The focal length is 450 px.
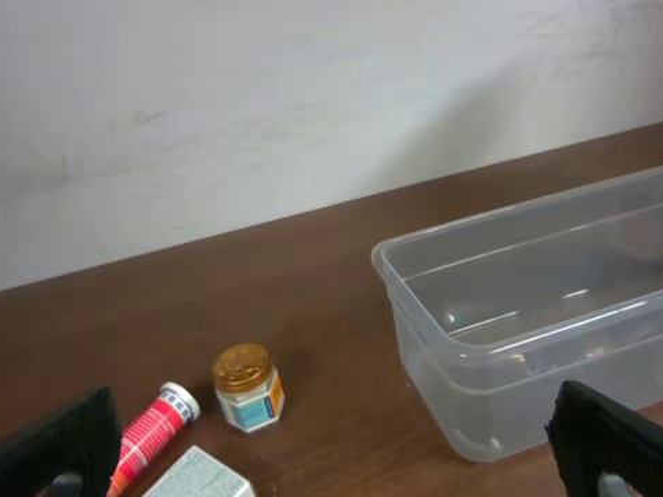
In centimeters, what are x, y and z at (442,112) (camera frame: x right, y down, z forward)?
(16.0, -19.6, 64.2)

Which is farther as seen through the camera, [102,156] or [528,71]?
[528,71]

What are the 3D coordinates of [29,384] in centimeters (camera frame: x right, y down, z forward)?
(-27.0, 12.2, 40.3)

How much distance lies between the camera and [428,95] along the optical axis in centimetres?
62.7

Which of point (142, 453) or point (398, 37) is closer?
point (142, 453)

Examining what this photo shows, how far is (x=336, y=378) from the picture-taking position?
0.349 metres

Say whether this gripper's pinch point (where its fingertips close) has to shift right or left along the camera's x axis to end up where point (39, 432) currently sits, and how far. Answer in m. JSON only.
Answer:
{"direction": "left", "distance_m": 0.048}

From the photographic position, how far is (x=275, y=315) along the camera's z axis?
43.7cm

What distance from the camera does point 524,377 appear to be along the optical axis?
23.2cm

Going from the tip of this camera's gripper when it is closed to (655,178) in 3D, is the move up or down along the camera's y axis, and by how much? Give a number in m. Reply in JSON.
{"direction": "up", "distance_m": 0.090}

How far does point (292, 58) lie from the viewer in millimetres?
560

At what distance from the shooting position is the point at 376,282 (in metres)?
0.458

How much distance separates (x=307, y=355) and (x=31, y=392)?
245mm

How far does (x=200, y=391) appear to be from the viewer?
36.1 cm

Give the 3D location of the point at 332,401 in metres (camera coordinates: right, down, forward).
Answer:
(0.001, 0.112, 0.329)

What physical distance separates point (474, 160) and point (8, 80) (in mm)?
609

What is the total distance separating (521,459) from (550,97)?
59.2 centimetres

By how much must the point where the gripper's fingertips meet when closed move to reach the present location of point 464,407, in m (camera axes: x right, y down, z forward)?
(0.072, 0.053, 0.148)

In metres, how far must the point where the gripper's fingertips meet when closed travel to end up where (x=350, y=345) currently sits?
0.290

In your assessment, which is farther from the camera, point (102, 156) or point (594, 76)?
point (594, 76)

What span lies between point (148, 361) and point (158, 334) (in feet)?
0.122

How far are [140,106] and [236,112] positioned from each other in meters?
0.113

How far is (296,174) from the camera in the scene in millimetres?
624

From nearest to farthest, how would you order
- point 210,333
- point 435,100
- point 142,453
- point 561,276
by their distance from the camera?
point 142,453 < point 561,276 < point 210,333 < point 435,100

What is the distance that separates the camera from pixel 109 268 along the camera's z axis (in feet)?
1.931

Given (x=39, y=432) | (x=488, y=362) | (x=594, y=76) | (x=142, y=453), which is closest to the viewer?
(x=39, y=432)

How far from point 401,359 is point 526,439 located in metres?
0.113
